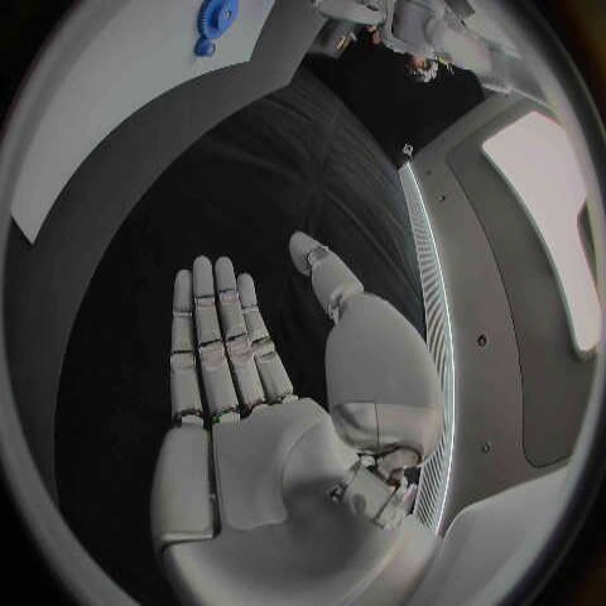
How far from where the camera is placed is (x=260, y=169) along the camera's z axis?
70.8 cm

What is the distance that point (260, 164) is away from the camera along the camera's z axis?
0.716m

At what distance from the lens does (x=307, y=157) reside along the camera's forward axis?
96.1cm

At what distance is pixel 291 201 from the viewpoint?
785mm

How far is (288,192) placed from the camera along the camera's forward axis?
2.592 feet

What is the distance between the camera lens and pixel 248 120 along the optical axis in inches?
28.53

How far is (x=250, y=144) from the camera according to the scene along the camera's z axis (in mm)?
700

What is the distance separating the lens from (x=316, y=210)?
88.9 centimetres

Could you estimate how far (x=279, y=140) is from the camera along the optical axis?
2.738 ft
